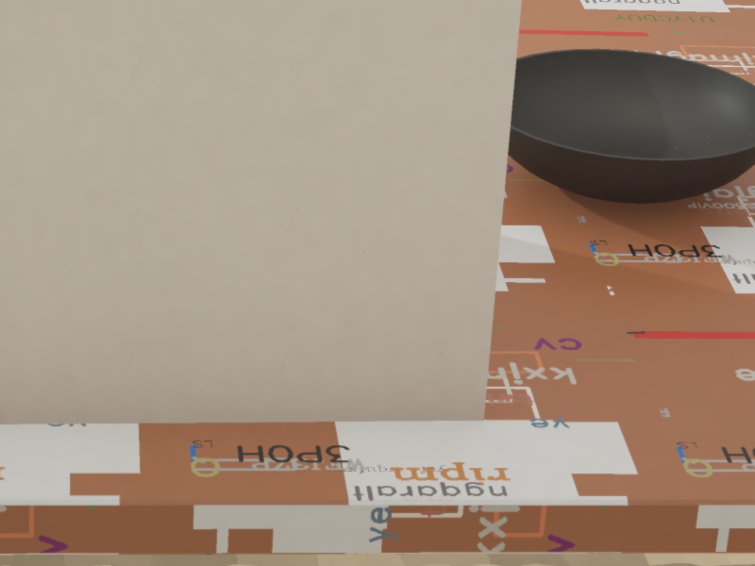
The depth of the bowl seen at column 630, row 124 is 62.3 inches.
Point column 88, row 314 lies at roughly 46.5 inches from the camera.
Taking depth into account, point column 225, row 58 and the bowl seen at column 630, row 124 are 19.9 inches apart.
The vector from point column 191, row 497 to point column 545, row 319 has a length of 10.8 inches.
From the lens, point column 191, row 497 is about 45.2 inches away.
The distance from the camera to point column 541, row 8 is 71.4 inches.
